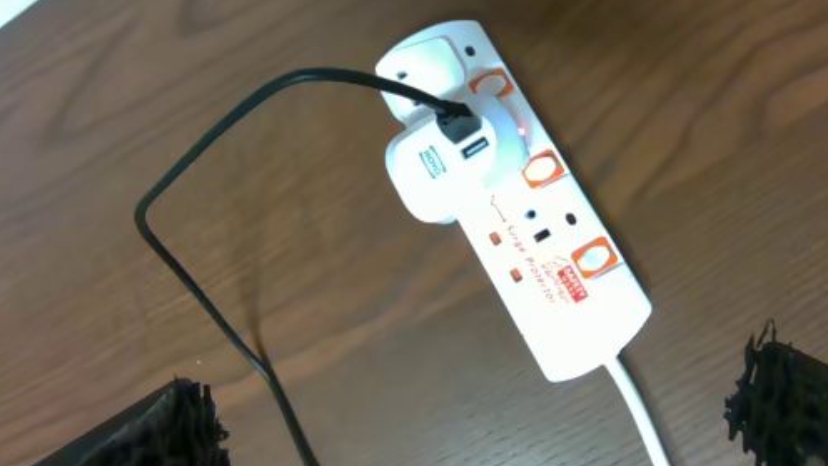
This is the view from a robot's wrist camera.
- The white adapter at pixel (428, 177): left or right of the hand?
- The answer is left.
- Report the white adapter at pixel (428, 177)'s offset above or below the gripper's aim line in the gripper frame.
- You'd move 0.026 m down.
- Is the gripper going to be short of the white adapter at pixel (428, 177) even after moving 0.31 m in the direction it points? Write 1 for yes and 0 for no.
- 0
